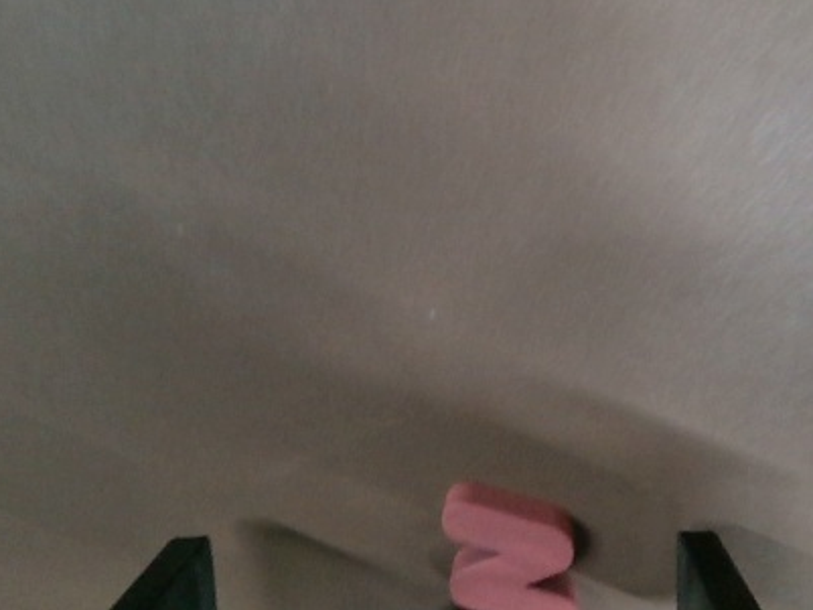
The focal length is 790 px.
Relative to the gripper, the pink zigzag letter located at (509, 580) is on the right.
